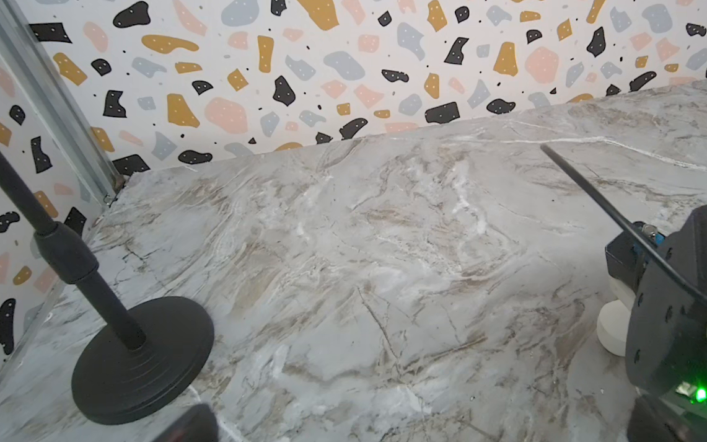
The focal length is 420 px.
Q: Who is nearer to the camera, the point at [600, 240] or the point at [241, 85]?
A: It's the point at [600, 240].
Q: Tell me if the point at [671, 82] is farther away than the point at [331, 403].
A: yes
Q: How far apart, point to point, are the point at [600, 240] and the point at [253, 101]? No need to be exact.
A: Straight line: 51 cm.
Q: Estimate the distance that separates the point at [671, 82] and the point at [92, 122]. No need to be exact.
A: I get 93 cm.
